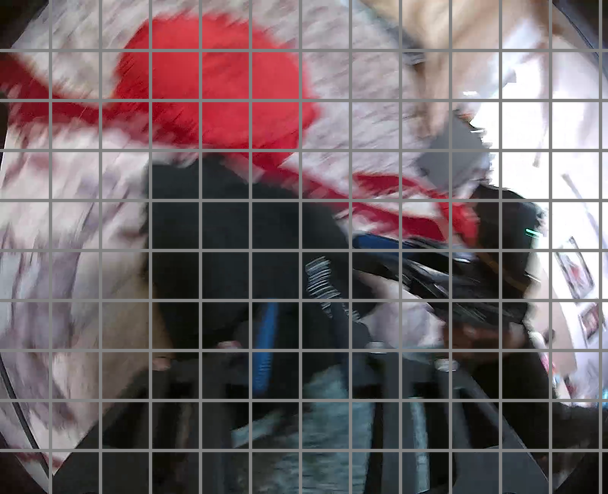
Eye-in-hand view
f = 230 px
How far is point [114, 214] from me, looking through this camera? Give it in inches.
Point [114, 214] sits about 6.0 inches away.
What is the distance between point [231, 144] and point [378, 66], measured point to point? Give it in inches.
The distance is about 25.3 inches.
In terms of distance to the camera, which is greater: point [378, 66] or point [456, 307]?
Point [378, 66], it's more distant.
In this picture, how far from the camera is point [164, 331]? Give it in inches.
Looks like 5.4 inches.
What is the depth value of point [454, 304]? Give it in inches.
5.0 inches, roughly.
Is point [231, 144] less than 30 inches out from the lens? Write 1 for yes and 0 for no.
1
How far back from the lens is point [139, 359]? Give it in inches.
That's 4.6 inches.
